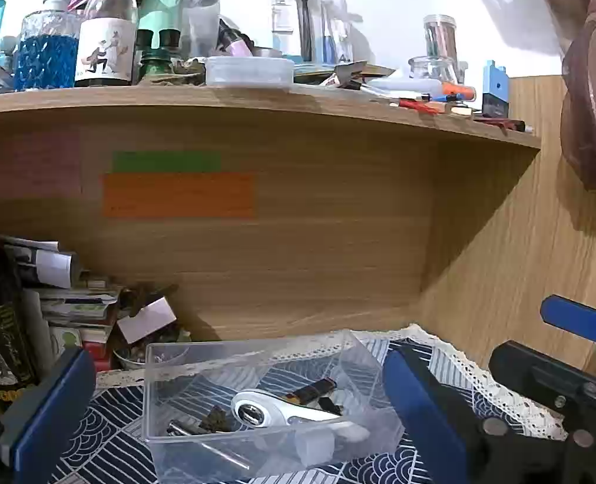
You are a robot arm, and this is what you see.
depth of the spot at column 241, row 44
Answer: 0.351 m
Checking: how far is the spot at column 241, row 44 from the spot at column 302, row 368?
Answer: 0.420 m
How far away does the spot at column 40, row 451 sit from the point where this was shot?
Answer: 0.057 m
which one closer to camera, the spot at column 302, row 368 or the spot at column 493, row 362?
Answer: the spot at column 493, row 362
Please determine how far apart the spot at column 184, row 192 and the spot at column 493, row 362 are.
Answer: 0.419 m
